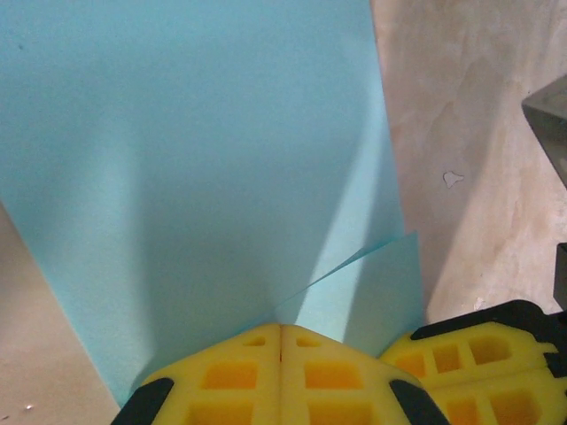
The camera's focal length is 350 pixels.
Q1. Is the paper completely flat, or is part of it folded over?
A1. Part of the paper is folded over near the gripper.

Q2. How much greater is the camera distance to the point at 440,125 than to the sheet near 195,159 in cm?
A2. 5.8 cm.

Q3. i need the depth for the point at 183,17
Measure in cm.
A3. 7.1 cm.

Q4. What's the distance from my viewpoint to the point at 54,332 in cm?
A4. 6.3 cm.

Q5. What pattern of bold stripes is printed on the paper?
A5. None; the paper is plain, with only light and shadow on it.

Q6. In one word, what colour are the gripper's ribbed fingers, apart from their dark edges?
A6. Yellow

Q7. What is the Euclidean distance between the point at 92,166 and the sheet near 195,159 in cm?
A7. 2.0 cm.

